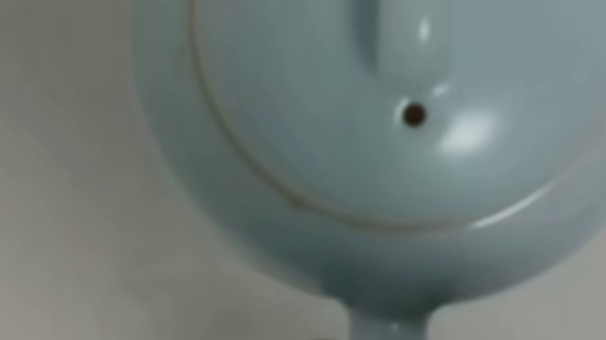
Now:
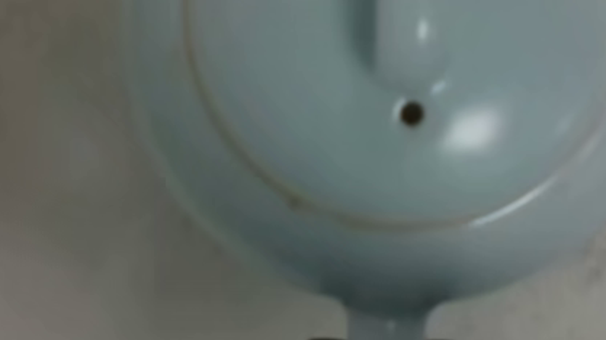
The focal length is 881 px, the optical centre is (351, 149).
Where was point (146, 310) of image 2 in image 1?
out of view
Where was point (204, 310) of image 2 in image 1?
out of view
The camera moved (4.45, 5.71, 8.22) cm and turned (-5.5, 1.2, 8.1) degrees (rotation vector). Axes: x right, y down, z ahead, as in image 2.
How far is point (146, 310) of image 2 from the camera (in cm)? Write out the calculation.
In image 1: out of view, so can't triangulate
Depth ≈ 19.5 cm
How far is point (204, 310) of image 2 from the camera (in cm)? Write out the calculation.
In image 1: out of view, so can't triangulate
Depth ≈ 19.2 cm
